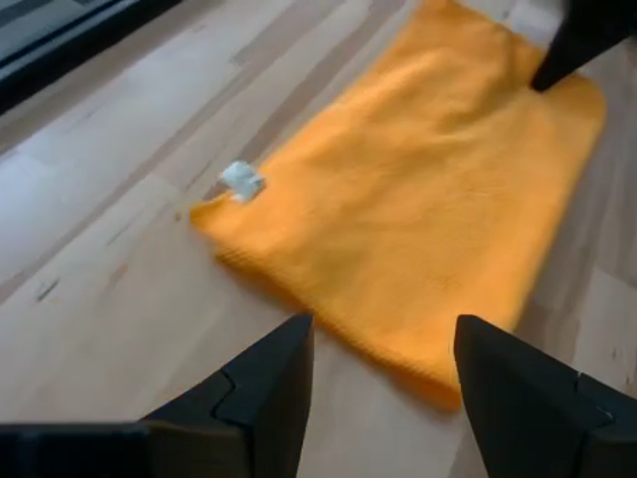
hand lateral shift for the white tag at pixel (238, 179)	left: 78 millimeters
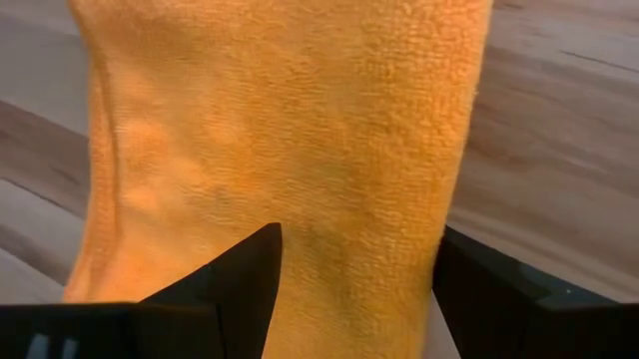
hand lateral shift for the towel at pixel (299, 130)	left: 20 millimeters
